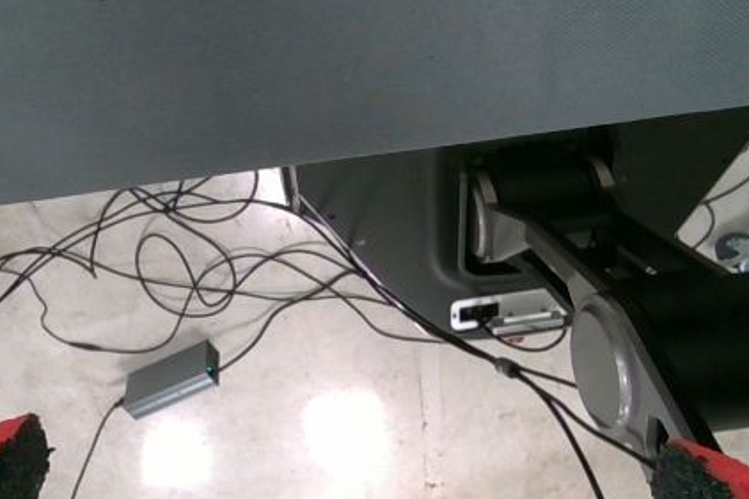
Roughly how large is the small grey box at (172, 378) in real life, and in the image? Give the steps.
Physical size: about 21.1 cm
Opposite edges: (125, 399), (219, 358)
Apparent size = sqrt((219 - 125)^2 + (399 - 358)^2) = 103 px
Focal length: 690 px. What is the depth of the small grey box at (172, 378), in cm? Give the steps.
Depth = focal length * physical size / apparent size = 690 * 21.1 / 103 = 141.3 cm
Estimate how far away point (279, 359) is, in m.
1.470
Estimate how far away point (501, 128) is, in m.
0.228
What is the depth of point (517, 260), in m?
0.840
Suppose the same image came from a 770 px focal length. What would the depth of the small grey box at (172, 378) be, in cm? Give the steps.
Depth = focal length * physical size / apparent size = 770 * 21.1 / 103 = 157.7 cm
